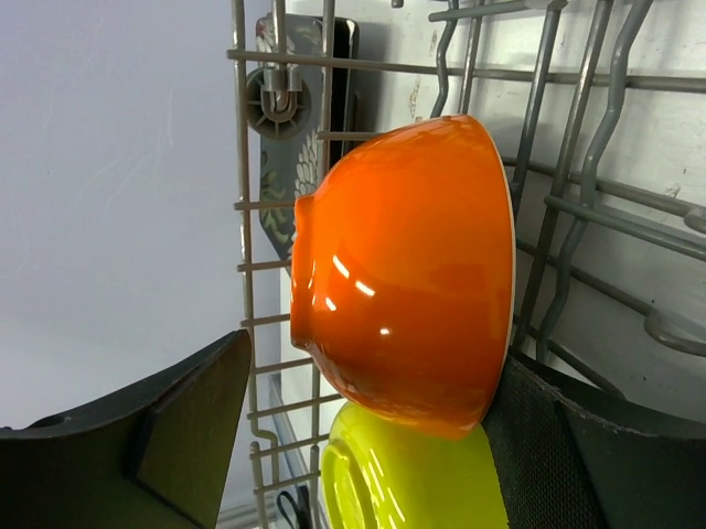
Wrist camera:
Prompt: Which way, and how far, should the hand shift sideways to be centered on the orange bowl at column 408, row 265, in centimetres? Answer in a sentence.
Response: I need to move sideways to line up with the orange bowl at column 408, row 265, and the move is 1.3 cm to the right.

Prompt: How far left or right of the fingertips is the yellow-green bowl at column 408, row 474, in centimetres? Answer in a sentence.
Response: Measured left/right from the fingertips, the yellow-green bowl at column 408, row 474 sits 2.0 cm to the right.

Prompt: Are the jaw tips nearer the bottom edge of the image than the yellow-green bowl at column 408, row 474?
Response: No.

